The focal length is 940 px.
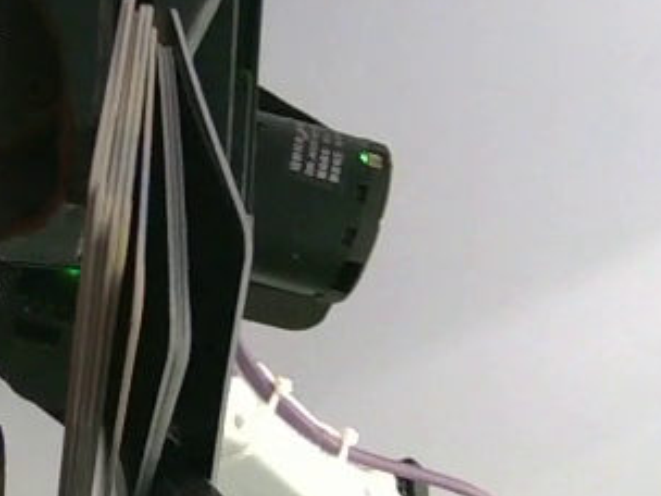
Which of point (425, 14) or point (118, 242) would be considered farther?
point (425, 14)

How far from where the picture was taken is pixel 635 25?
0.779 m

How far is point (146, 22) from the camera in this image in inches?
4.92

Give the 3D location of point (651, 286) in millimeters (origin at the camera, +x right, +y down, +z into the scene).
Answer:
(252, 34, 859)

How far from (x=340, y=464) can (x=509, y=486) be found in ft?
1.739

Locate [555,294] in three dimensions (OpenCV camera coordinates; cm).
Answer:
(18.0, 4.1, 85.9)

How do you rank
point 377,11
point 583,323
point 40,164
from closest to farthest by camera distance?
point 40,164 < point 377,11 < point 583,323

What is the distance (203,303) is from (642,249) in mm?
765

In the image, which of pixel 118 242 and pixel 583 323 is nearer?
pixel 118 242

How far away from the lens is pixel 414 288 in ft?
2.786

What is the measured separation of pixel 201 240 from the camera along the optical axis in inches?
4.91

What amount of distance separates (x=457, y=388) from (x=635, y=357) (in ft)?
0.477

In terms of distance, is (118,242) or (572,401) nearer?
(118,242)

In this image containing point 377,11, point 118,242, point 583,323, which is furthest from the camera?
point 583,323

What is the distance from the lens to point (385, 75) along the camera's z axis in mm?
780

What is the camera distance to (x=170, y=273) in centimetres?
12.1

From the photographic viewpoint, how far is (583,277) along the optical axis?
85.4 centimetres

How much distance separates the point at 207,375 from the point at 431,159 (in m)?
0.693

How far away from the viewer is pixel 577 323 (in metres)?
0.869

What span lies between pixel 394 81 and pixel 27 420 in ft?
1.500

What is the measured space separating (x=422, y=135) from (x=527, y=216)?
110mm

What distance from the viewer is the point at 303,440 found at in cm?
42.7

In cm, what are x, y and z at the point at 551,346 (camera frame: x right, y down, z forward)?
(18.2, 8.7, 87.7)
